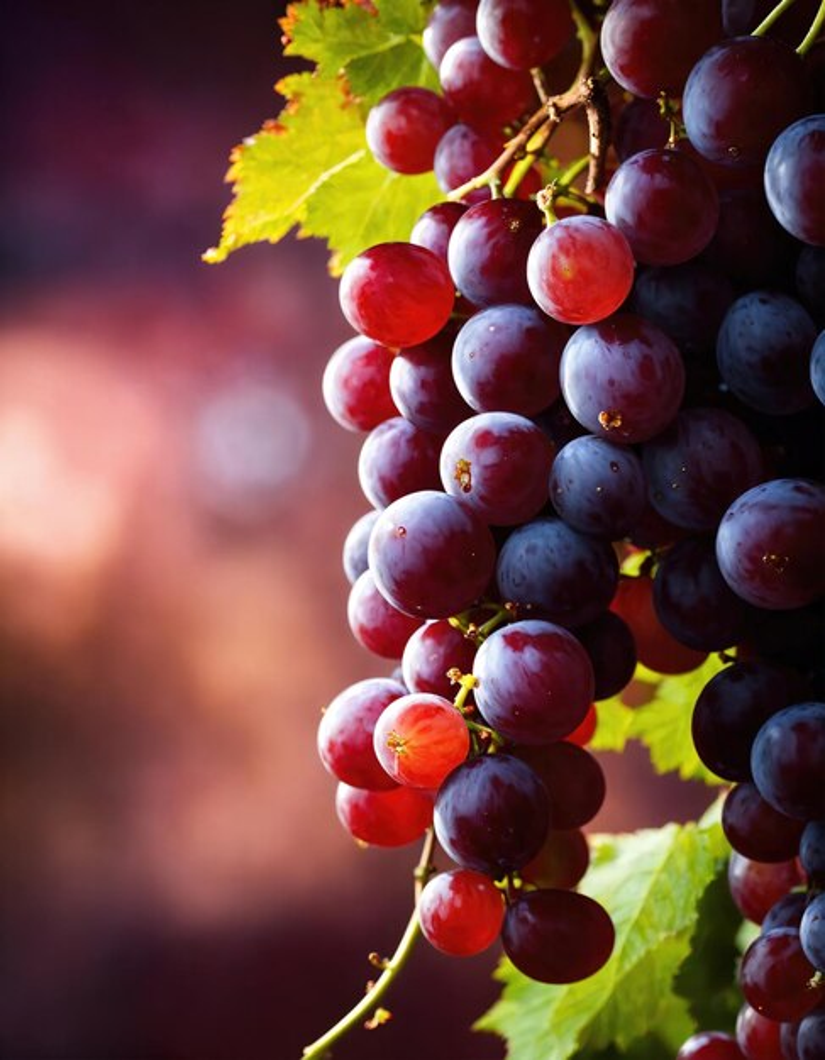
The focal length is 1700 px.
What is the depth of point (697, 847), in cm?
34.5
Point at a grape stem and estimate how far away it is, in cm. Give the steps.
Pixel: (387, 969)
Opposite edges: (326, 1059), (434, 837)
Size in pixels = √((434 - 326)² + (1059 - 837)²) = 247 px
Actual size ≈ 4.1 cm
Depth = focal length × actual size / size in pixels = 1700 × 4.1 / 247 = 28.2 cm
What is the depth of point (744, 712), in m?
0.268
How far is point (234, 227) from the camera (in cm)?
33.1
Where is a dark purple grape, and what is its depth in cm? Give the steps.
Pixel: (622, 378)
Opposite edges: (590, 324), (654, 434)
Size in pixels = √((654 - 590)² + (434 - 324)²) = 127 px
Actual size ≈ 2.0 cm
Depth = focal length × actual size / size in pixels = 1700 × 2.0 / 127 = 26.8 cm
